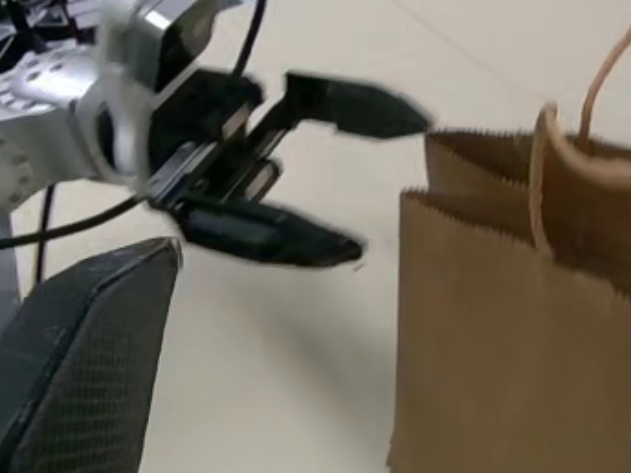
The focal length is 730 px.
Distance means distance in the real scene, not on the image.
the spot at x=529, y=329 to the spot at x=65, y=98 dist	0.210 m.
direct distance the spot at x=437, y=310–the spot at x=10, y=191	0.200 m.
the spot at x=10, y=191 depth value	0.335 m.
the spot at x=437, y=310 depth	0.269 m.
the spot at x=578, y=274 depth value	0.218 m.
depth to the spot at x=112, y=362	0.080 m.
